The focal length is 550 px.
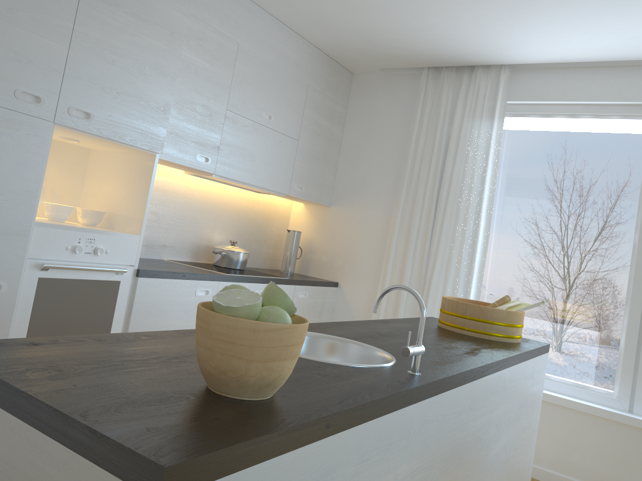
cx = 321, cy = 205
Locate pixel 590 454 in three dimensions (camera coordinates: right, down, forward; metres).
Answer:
(1.64, 1.52, 3.38)

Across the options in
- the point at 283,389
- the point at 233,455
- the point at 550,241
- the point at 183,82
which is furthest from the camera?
the point at 550,241

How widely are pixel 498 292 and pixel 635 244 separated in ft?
3.01

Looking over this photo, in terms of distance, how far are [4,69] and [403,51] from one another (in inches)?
105

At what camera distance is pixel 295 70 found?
13.3ft

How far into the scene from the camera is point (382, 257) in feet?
14.1

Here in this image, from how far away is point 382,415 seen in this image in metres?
1.13

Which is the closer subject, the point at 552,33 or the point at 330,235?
the point at 552,33

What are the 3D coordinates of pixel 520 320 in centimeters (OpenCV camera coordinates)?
(89, 51, 247)

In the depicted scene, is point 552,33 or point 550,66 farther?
point 550,66

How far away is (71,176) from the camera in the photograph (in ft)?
10.1

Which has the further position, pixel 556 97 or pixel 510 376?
pixel 556 97

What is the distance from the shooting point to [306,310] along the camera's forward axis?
13.6 feet

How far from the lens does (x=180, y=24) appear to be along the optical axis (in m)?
2.87

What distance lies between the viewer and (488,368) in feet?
5.80

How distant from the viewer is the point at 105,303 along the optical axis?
2692 millimetres

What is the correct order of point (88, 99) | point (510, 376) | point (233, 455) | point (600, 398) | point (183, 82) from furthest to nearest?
point (600, 398) > point (183, 82) > point (88, 99) > point (510, 376) > point (233, 455)

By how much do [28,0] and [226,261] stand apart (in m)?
2.12

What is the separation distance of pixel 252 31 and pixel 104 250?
69.2 inches

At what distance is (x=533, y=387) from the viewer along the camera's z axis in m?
2.43

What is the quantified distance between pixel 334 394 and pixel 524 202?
3163mm

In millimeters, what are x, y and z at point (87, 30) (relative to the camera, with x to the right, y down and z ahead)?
(-1027, -771, 2441)

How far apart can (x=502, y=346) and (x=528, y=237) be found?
179 cm
